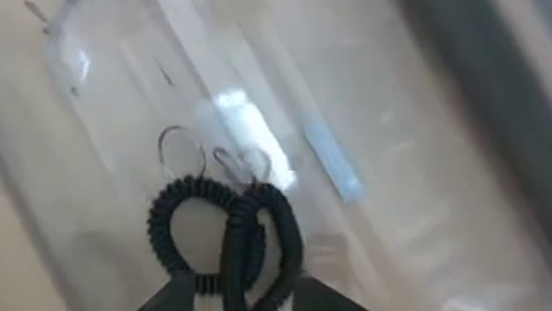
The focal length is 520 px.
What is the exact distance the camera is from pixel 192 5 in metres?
0.229

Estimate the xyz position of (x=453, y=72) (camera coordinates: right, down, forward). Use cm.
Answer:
(7.3, -3.4, 23.4)

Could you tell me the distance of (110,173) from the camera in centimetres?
21.7

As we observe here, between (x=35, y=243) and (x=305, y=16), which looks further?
(x=305, y=16)

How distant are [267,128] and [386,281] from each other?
0.270 ft

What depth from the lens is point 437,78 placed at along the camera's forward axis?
0.235 m

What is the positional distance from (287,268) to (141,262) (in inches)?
2.46

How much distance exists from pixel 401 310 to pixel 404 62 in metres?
0.105

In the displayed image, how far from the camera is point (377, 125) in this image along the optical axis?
231mm

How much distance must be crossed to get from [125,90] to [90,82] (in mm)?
16

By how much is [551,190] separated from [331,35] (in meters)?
0.111

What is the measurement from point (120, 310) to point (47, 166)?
70mm

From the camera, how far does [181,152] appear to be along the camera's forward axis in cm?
22.1

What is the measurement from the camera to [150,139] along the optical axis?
0.220 metres

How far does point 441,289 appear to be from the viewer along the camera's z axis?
0.742 ft

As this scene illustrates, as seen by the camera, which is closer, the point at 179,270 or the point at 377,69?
the point at 179,270

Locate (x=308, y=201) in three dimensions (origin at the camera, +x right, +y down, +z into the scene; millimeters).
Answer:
(13, 20, 224)

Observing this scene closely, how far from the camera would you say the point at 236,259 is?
0.680 feet

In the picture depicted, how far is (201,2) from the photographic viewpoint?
9.05 inches

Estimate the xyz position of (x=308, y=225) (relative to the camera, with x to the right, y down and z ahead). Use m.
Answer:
(0.013, 0.030, 0.223)
